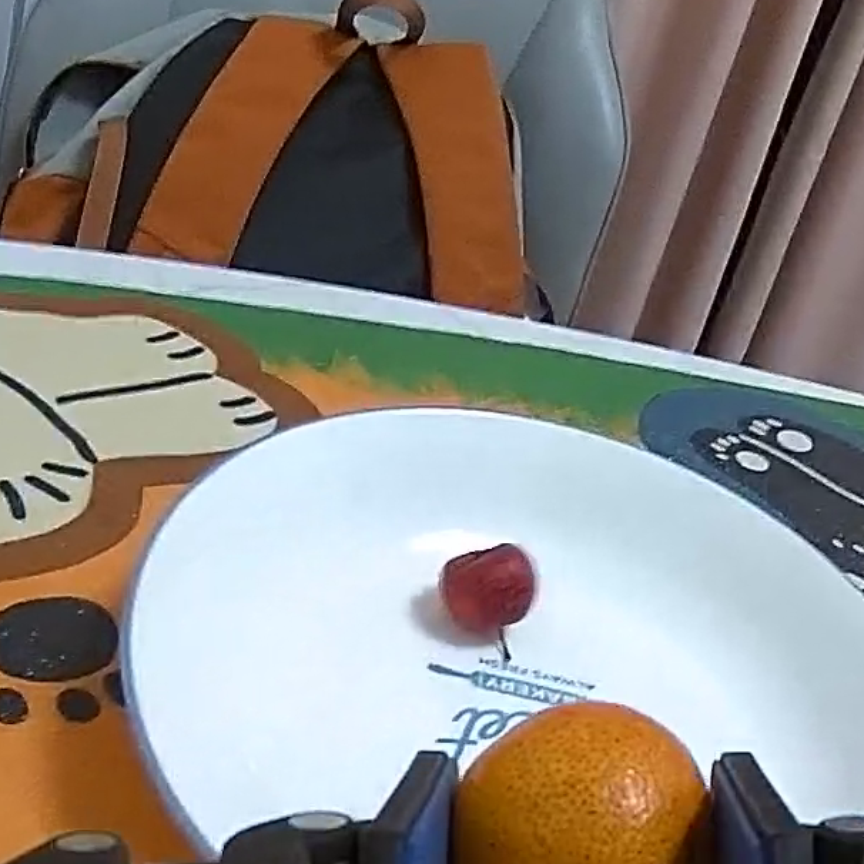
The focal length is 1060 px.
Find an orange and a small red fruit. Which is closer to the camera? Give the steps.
Orange: at (580, 824), depth ≈ 12.2 cm
Small red fruit: at (485, 586), depth ≈ 28.2 cm
Depths: 12.2 < 28.2
Answer: orange
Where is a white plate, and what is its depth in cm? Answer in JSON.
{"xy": [295, 657], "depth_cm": 25.4}
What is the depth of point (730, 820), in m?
0.12
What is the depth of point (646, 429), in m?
0.43
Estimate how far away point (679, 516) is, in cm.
32.4
